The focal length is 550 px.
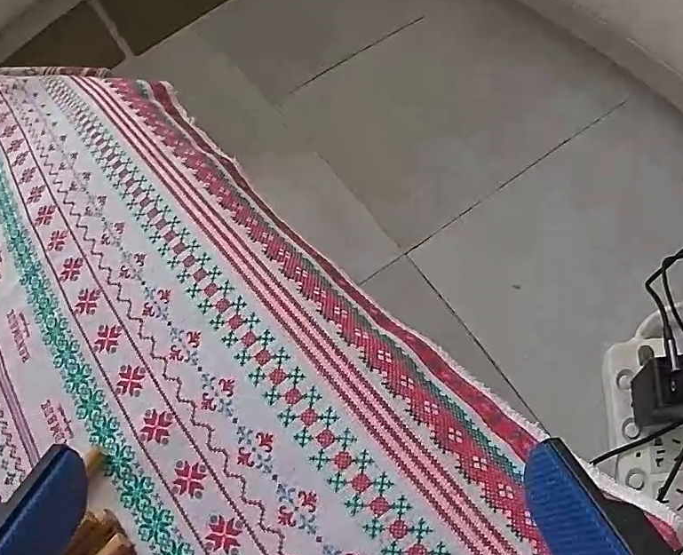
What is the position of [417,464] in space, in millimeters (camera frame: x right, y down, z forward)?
(28, 67, 188)

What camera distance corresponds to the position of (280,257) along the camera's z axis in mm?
254

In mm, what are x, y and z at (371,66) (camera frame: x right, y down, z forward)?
(41, -274, 674)

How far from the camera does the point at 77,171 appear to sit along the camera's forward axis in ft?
1.044

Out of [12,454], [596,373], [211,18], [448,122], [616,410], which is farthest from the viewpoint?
[211,18]

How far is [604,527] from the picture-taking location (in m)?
0.078

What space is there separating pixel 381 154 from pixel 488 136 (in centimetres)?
12.2

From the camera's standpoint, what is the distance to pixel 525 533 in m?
0.170

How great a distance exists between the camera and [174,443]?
216 millimetres

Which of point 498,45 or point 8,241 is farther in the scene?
point 498,45

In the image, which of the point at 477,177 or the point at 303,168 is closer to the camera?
the point at 477,177

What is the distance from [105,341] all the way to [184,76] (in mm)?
628

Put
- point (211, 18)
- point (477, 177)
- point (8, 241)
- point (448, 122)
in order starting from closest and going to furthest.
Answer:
point (8, 241), point (477, 177), point (448, 122), point (211, 18)

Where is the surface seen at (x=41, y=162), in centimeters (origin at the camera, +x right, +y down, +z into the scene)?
(-21.0, -8.4, 33.8)

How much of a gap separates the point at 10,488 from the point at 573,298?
0.458 m

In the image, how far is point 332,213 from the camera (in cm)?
57.8

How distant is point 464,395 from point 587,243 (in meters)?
0.338

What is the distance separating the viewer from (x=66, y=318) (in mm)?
263

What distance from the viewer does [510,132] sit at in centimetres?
57.3

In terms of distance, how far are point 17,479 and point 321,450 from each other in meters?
0.161

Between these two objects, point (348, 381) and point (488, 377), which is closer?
point (348, 381)

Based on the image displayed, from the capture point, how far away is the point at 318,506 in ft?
0.621

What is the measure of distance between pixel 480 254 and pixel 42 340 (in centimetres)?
39.0
